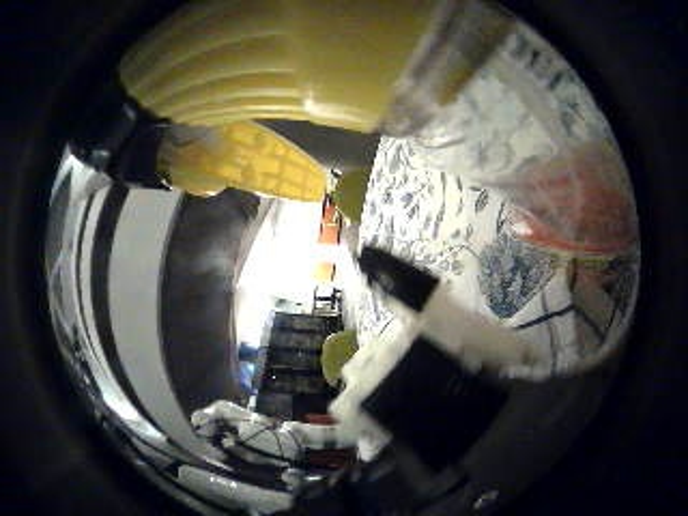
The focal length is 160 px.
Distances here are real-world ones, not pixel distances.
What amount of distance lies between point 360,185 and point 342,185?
0.152 meters

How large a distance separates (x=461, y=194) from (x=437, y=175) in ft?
0.236

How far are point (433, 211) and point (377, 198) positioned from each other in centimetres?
31.2

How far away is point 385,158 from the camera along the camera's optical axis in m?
0.479

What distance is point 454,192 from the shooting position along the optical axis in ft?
0.641

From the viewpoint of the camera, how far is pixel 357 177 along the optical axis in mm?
1334

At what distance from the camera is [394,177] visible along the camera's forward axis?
1.343 feet

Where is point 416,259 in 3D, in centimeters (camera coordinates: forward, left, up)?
(28.7, -13.5, -0.9)

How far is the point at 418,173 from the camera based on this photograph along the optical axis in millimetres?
295

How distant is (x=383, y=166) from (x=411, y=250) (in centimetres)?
34.4

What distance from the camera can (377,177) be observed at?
54.9 cm

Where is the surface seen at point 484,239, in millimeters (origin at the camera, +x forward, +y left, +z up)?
(146, -160, 17)

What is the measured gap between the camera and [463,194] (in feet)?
0.590

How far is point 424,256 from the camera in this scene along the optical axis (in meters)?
0.261

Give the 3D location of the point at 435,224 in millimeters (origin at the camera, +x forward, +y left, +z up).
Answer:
(239, -149, 48)

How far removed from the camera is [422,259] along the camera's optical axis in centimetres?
26.7
